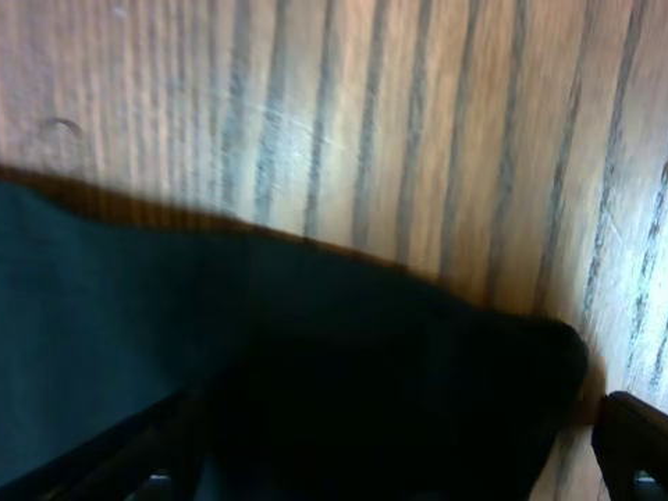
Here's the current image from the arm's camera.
Operator: what's the forward distance to the black fabric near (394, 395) from the fingertips along the gripper's axis
I need it in inches.
Robot: Approx. 0.2 inches
